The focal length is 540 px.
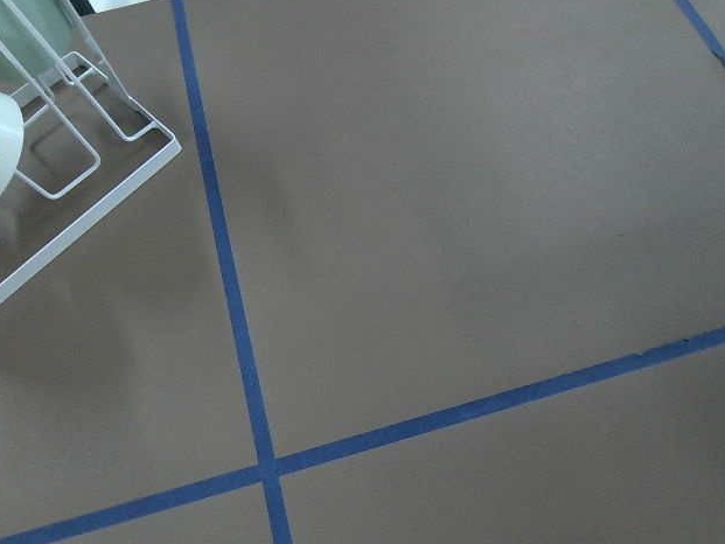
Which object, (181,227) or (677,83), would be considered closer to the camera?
(181,227)

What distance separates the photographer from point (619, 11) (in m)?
0.44

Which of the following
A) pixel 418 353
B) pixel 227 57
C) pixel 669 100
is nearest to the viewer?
pixel 418 353

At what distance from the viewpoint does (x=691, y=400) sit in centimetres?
32.2

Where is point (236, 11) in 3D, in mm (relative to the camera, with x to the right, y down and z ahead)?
(-106, -219, 457)

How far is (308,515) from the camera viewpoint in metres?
0.31

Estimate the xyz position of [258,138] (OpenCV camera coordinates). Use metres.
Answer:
(-0.078, -0.100, 0.407)

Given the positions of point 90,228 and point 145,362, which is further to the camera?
point 90,228

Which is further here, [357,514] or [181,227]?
[181,227]

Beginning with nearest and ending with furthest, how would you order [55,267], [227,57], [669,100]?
[55,267], [669,100], [227,57]

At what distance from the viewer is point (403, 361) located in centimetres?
33.8

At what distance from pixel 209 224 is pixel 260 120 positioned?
9.3cm

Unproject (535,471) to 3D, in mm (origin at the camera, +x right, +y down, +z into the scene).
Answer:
(99, 114, 311)

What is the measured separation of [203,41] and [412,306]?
28.2 cm

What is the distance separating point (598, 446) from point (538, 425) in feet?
0.12

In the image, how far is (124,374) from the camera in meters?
0.34

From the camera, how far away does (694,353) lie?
1.091ft

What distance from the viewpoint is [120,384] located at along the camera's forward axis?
340mm

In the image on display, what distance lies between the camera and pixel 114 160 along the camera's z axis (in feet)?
1.31

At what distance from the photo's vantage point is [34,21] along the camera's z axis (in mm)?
314

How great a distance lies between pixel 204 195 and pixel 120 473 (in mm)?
190

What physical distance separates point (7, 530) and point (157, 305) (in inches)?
6.03

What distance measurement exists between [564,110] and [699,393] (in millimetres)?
217
